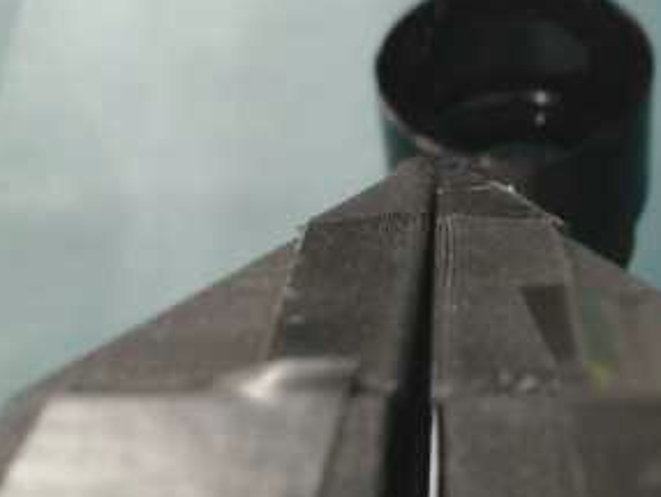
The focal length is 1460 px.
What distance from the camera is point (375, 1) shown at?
0.561 m

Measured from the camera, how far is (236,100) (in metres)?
0.534

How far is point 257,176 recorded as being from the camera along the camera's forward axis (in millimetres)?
504

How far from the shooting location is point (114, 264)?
487 millimetres

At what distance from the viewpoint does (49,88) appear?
556mm

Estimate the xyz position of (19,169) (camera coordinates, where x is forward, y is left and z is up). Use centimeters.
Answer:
(52.8, 11.0, 2.8)

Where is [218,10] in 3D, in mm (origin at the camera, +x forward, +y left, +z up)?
(572, 43, 93)

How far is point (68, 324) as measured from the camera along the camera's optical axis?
47.3 cm

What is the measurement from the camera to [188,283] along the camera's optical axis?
1.559 ft

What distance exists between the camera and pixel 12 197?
51.8 centimetres

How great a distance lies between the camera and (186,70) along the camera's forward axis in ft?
1.807

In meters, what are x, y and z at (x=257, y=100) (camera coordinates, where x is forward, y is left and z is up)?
(0.532, 0.026, 0.054)
